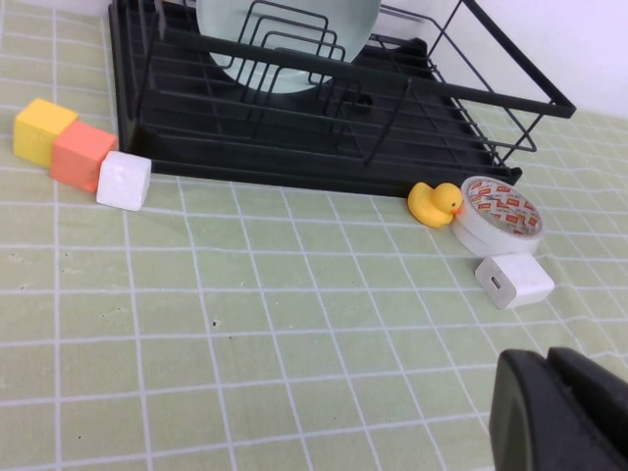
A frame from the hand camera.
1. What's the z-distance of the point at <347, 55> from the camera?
666 mm
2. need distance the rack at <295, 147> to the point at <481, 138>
254 mm
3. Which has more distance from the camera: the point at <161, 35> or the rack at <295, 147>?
the rack at <295, 147>
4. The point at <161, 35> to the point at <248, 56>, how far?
65 mm
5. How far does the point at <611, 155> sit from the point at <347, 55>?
475 mm
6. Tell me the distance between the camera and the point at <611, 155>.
895 mm
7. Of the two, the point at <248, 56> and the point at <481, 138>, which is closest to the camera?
the point at <248, 56>
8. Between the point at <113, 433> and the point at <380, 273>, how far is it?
264 mm
